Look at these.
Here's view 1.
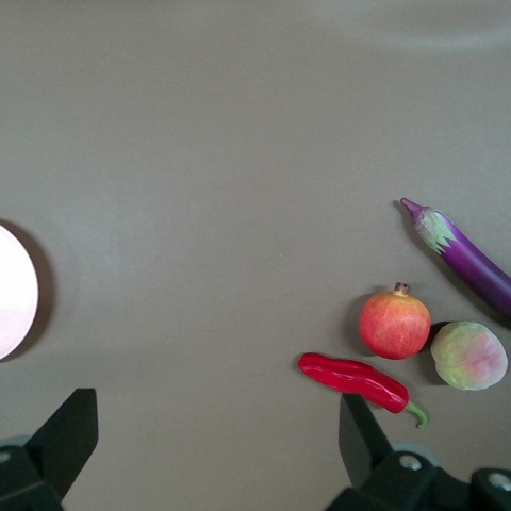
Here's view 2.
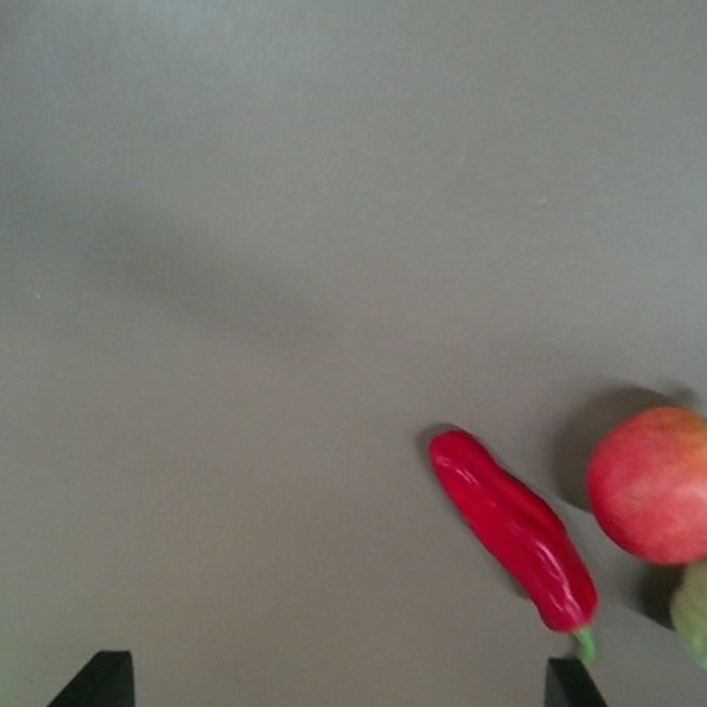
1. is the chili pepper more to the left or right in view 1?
right
